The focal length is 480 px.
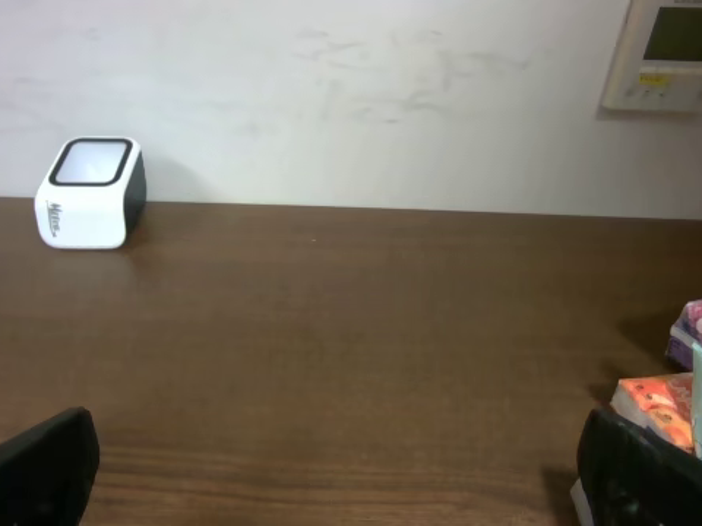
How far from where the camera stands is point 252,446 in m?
0.294

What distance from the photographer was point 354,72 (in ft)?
1.809

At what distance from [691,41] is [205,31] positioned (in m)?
0.543

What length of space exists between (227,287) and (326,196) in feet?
0.735

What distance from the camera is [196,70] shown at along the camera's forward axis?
1.781ft

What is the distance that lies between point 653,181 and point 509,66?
252mm

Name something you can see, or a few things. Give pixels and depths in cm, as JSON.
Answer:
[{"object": "wall panel", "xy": [693, 53], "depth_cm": 54.7}]

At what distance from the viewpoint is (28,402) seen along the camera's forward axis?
31.0 cm

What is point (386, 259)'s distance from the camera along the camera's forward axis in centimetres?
51.3

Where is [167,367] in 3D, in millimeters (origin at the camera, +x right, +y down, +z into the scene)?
(-138, 78, 349)

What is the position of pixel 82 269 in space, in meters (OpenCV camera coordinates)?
(-0.269, 0.007, 0.462)

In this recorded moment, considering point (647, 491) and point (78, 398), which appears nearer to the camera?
point (647, 491)

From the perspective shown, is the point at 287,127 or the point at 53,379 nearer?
the point at 53,379

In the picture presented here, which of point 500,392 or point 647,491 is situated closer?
point 647,491

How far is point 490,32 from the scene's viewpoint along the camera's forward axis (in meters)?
0.535

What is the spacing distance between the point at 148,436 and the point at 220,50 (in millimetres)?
427

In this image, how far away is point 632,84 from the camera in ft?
1.840

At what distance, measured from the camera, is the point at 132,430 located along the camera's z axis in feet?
0.975
